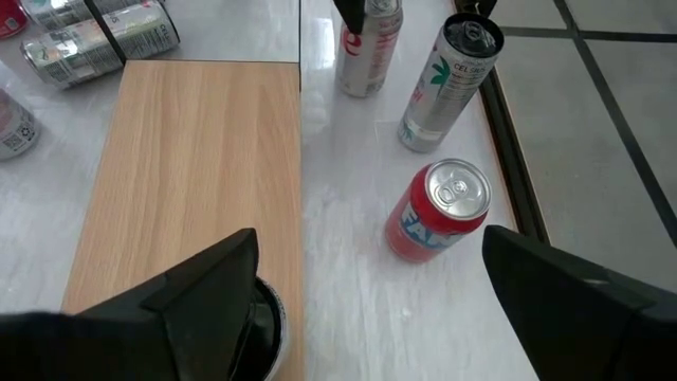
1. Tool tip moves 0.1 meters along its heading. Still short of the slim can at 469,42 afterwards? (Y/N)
Y
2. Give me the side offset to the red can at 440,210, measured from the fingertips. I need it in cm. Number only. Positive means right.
6.6
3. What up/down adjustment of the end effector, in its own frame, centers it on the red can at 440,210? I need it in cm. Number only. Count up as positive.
-5.1
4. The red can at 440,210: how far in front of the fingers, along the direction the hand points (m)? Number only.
0.145
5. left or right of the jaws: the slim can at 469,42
right
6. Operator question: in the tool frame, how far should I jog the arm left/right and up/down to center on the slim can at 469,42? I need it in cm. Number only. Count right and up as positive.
(10.1, 7.1)
